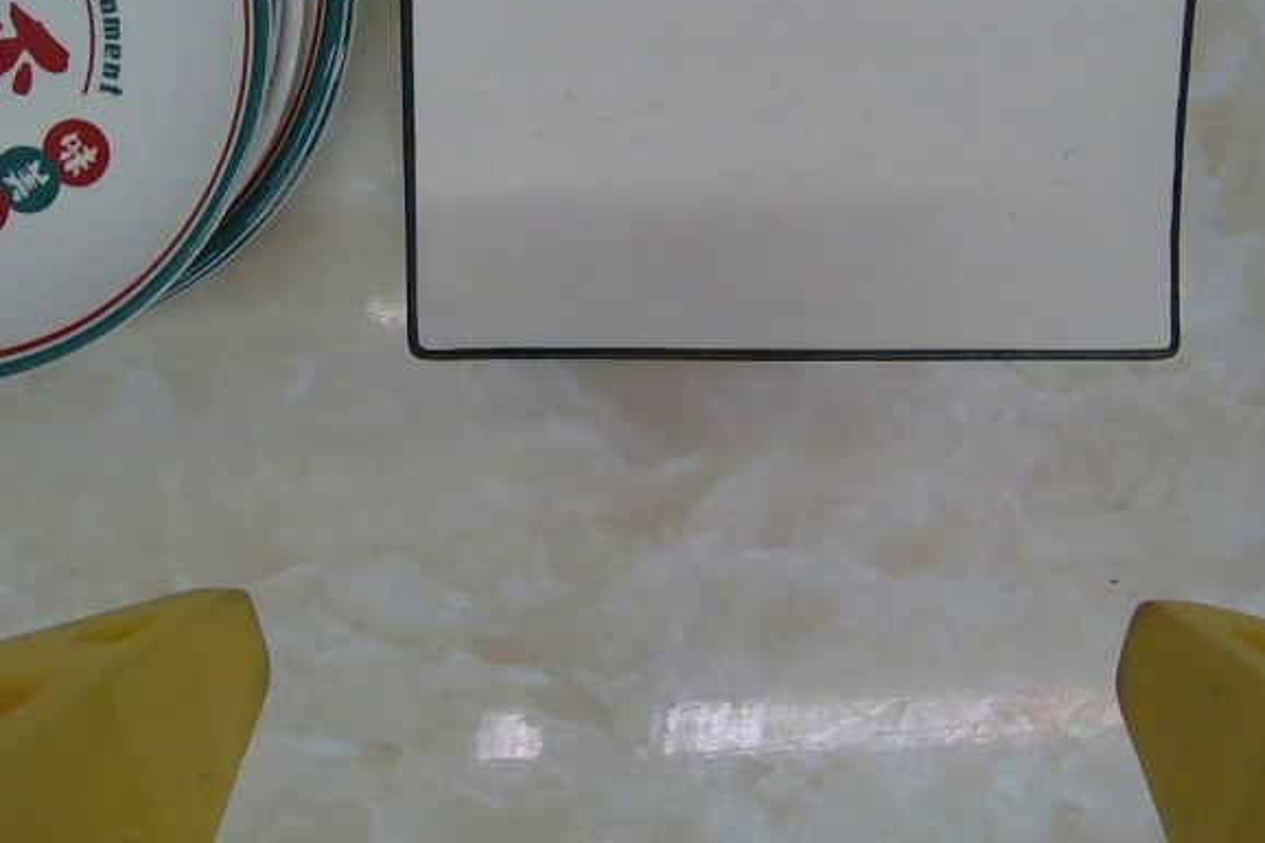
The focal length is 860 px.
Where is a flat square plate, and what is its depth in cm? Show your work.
Location: (799, 79)
Edges: (403, 76), (1187, 76)
Size in pixels = 1187 − 403 = 784 px
Real size ≈ 22.8 cm
Distance from the camera = focal length × real size / size in pixels = 860 × 22.8 / 784 = 25.0 cm
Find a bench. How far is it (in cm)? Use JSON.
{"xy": [767, 559], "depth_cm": 27.2}
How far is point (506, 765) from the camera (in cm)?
28.0
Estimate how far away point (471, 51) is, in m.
0.24
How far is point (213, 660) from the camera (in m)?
0.09
